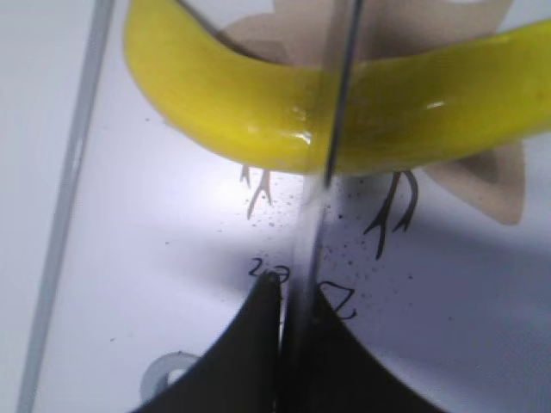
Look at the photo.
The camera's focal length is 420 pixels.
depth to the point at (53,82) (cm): 18.3
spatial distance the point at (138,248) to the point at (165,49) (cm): 8.4
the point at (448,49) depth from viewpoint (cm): 12.9
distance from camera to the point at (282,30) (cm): 15.8
